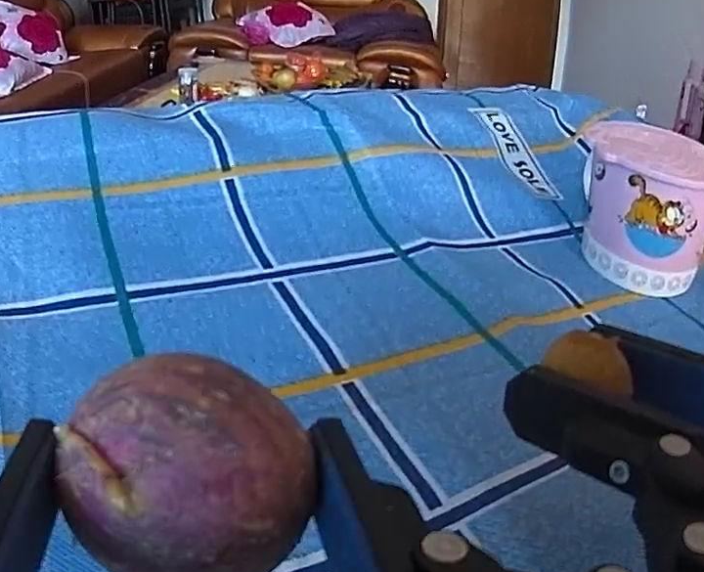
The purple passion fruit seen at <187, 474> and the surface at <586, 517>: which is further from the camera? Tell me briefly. The surface at <586, 517> is the more distant one.
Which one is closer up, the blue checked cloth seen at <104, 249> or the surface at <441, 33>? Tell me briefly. The blue checked cloth seen at <104, 249> is closest.
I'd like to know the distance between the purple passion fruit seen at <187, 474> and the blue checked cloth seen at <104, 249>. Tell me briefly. Estimated: 0.224 m.
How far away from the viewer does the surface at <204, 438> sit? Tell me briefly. The surface at <204, 438> sits about 0.093 m away.
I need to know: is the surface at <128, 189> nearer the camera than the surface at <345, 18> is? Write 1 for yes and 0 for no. 1
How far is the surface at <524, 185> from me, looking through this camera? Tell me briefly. It's roughly 0.426 m from the lens.
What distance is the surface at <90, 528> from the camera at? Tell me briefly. The depth is 0.085 m.
